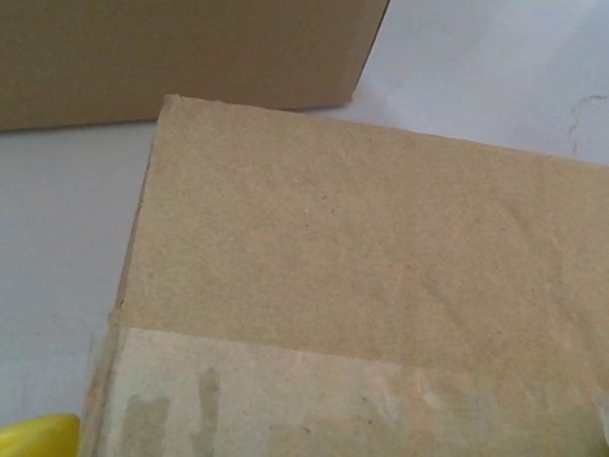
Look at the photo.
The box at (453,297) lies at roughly 100 mm from the camera.
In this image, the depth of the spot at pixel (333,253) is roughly 101 mm.
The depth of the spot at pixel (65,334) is 224 mm.
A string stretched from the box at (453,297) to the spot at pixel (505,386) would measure 18 mm.
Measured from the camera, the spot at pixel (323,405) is 86 mm away.
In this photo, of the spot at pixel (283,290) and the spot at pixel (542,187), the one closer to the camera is the spot at pixel (283,290).
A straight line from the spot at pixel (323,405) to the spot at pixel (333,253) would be 28 mm long.
